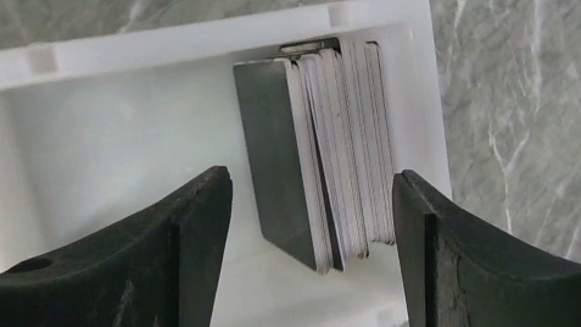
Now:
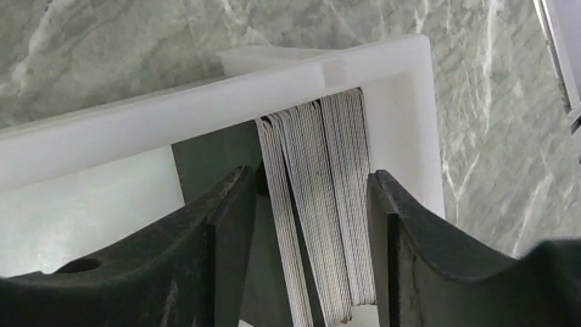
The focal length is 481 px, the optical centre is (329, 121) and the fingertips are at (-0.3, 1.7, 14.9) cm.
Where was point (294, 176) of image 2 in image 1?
[317, 117]
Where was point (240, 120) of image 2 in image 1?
[261, 48]
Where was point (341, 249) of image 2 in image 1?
[359, 189]
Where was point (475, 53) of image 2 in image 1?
[522, 33]
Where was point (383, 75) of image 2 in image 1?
[383, 22]
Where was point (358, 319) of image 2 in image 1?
[374, 255]
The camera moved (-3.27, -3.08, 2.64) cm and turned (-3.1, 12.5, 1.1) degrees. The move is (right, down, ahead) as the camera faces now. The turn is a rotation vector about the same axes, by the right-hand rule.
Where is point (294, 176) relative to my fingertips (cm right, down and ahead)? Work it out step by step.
Match in image 1: (317, 117)
Lens distortion: small
Corrected for the turn = (317, 117) rotated by (3.1, -12.5, -1.1) degrees = (209, 92)
Disparity in x = 209 - 294 = -85 px
Pixels from centre = 209 - 329 = -120 px
Depth = (focal length · move right - pixels from centre · move ahead) / disparity = (481 · (-3.27) - (-120) · 2.64) / (-85) = (-1572.87 - (-316.8)) / (-85) = -1256.07 / (-85) = 14.8 cm
Right of the camera = (x - centre x) · depth / focal length = (294 - 329) · 14.8 / 481 = -1.1 cm
Down from the camera = (y - centre y) · depth / focal length = (176 - 121) · 14.8 / 481 = 1.7 cm
From the fingertips = (right, down, depth) - fingertips = (-1.1, 1.7, 14.8) - (-0.3, 1.7, 14.9) = (-0.8, 0.0, -0.1) cm
Would closing now pinch that exact spot? yes
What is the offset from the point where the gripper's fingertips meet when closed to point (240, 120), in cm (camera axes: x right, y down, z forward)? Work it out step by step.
Match in image 1: (261, 48)
Lens distortion: small
Corrected for the turn = (261, 48) rotated by (3.1, -12.5, -1.1) degrees = (146, 18)
Disparity in y = 18 - 120 = -102 px
Pixels from centre = 18 - 121 = -103 px
Depth = (focal length · move down - pixels from centre · move ahead) / disparity = (481 · (-3.08) - (-103) · 2.64) / (-102) = (-1481.48 - (-271.92)) / (-102) = -1209.56 / (-102) = 11.9 cm
Right of the camera = (x - centre x) · depth / focal length = (240 - 329) · 11.9 / 481 = -2.2 cm
Down from the camera = (y - centre y) · depth / focal length = (120 - 121) · 11.9 / 481 = 0.0 cm
From the fingertips = (right, down, depth) - fingertips = (-2.2, 0.0, 11.9) - (-0.3, 1.7, 14.9) = (-1.9, -1.7, -3.0) cm
Would closing now pinch that exact spot? no
